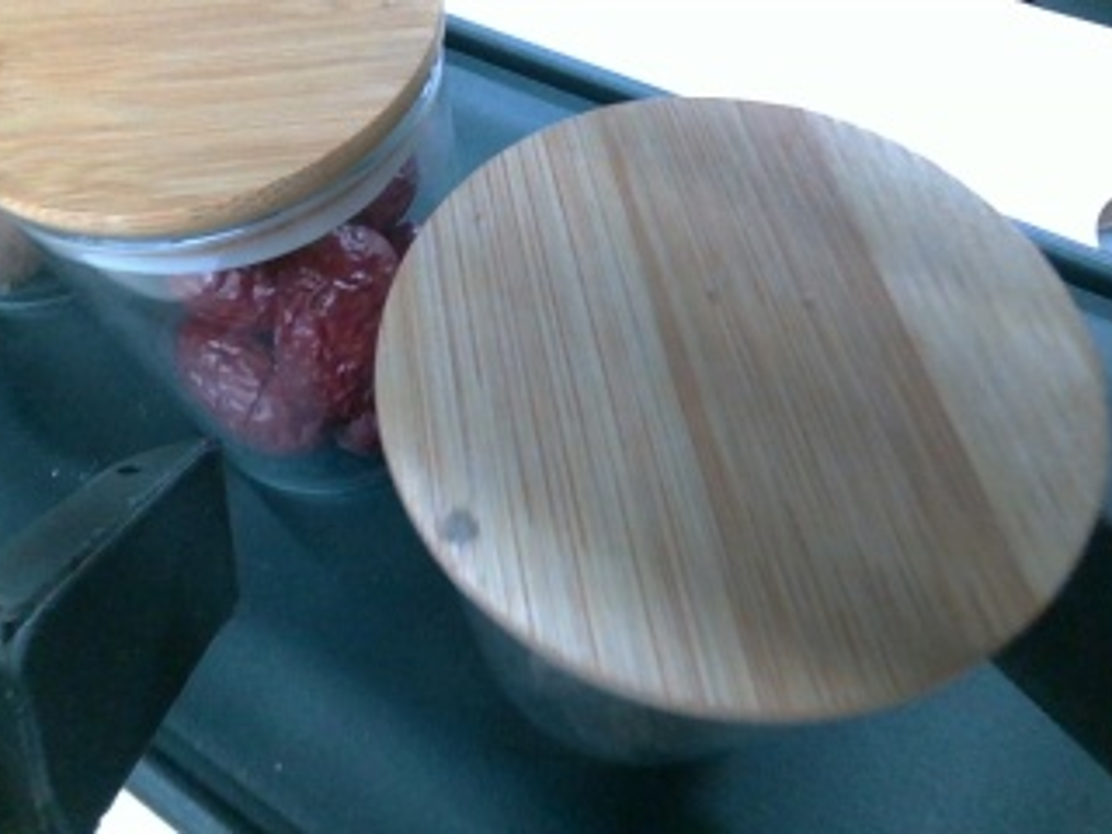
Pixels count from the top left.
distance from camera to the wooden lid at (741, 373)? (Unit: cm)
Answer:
about 7.2 centimetres
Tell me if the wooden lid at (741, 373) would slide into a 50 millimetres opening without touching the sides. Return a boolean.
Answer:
false
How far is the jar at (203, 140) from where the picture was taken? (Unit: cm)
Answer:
about 8.6 centimetres
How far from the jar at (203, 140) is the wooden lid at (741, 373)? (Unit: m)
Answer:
about 0.065 metres
